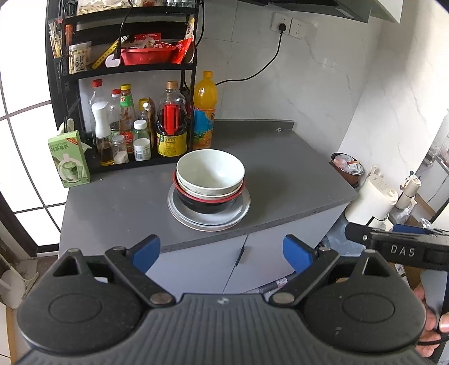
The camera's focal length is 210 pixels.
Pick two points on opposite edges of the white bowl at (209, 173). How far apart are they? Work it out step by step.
Physical size ≈ 15.4 cm
Edges: (176, 172), (244, 172)
Size in pixels = 244 - 176 = 68 px
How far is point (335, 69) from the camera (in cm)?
88.1
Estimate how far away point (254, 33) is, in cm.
65.2
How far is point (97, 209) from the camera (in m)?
0.49
